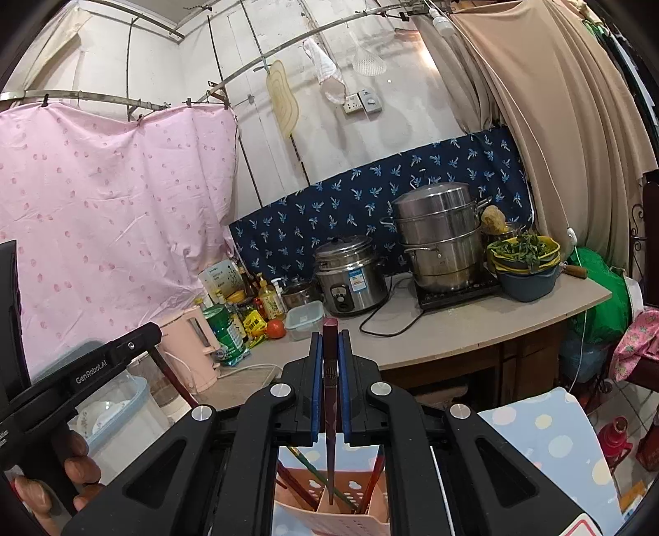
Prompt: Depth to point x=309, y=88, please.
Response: 1.033 m

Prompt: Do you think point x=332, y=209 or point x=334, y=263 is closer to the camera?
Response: Point x=334, y=263

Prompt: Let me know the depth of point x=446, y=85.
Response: 0.852 m

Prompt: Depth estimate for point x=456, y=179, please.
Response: 0.940 m

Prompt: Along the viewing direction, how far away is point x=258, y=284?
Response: 1.166 m

